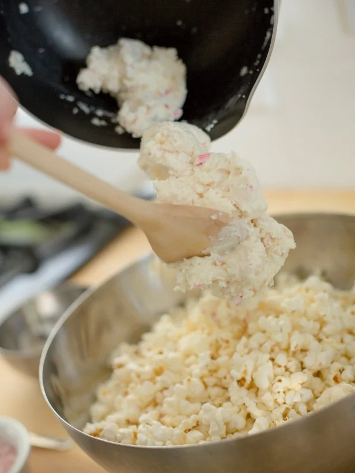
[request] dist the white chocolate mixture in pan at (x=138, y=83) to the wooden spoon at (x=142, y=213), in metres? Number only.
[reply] 0.128
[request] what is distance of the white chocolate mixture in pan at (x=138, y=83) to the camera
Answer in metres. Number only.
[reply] 0.710
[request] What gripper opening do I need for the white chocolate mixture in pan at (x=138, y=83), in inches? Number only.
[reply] 3.6
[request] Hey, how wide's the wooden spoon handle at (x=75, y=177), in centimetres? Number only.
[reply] 1.7
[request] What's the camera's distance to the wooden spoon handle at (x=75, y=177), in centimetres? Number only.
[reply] 65.4
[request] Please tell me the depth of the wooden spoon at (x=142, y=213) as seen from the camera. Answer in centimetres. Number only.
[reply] 65.1
